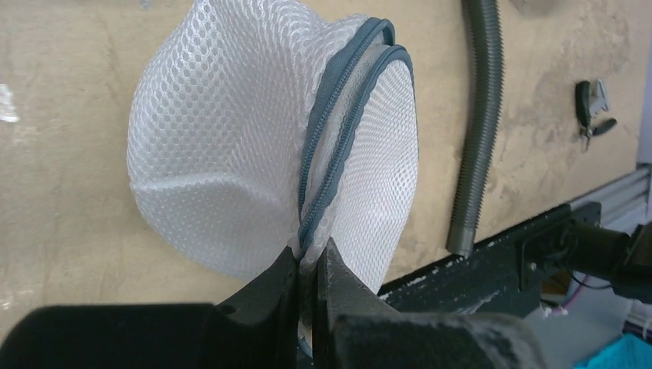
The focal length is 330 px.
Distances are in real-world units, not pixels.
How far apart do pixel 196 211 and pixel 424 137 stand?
204mm

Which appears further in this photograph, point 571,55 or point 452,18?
point 571,55

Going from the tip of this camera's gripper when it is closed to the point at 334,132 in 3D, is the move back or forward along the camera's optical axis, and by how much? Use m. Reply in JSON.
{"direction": "back", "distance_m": 0.027}

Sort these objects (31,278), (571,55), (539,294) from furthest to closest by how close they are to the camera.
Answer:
1. (539,294)
2. (571,55)
3. (31,278)

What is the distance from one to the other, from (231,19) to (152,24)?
3.12 inches

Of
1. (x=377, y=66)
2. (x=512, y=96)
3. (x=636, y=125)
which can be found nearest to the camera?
(x=377, y=66)

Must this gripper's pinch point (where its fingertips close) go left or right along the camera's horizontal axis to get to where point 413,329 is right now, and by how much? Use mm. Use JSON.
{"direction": "right", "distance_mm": 16}

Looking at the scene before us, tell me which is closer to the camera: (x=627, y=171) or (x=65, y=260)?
(x=65, y=260)

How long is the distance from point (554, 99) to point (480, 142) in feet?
0.564

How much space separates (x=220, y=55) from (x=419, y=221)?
0.232 m

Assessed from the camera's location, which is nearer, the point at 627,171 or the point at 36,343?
the point at 36,343

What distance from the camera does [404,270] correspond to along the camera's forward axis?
308 mm

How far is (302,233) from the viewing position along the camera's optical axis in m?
0.124

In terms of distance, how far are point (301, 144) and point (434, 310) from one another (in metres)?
0.279

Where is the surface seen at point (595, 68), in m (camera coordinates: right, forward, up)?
(0.350, 0.433, 0.159)

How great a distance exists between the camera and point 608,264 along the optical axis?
0.371 meters

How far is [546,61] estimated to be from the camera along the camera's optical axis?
373 millimetres

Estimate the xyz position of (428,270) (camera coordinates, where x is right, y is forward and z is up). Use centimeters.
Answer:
(9.6, 32.6, -8.2)

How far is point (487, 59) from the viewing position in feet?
0.937

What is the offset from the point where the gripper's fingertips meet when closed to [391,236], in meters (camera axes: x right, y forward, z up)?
(0.048, 0.073, -0.008)

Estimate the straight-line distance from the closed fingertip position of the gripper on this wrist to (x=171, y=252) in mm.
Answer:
106

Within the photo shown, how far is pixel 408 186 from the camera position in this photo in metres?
0.222

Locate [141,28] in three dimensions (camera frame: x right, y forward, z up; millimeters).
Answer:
(-102, 176, 85)

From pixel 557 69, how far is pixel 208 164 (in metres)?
0.418

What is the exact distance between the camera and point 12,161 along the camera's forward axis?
158 millimetres

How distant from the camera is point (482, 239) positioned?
0.364 meters

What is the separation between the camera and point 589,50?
41.8cm
